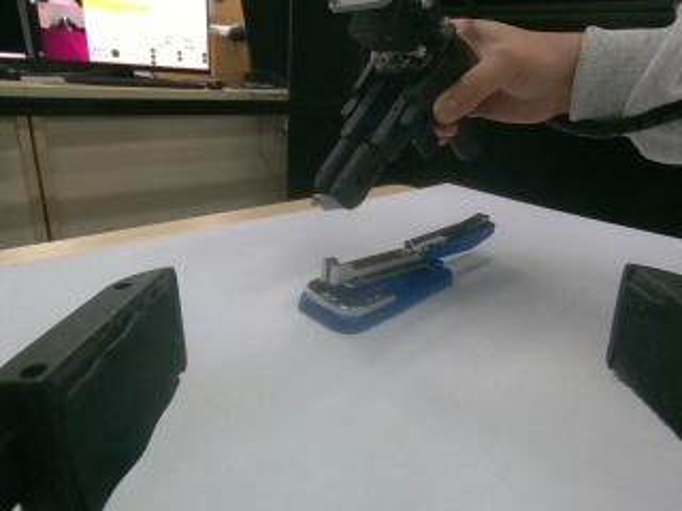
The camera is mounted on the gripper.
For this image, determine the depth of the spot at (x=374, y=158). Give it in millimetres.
305 millimetres.
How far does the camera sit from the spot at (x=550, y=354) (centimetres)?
29.9 centimetres.
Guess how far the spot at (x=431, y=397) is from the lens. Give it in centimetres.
25.2 centimetres.
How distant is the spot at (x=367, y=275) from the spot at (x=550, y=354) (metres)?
0.133 metres.
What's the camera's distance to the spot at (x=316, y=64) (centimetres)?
124.2 centimetres.
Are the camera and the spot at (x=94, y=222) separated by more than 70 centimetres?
Yep.
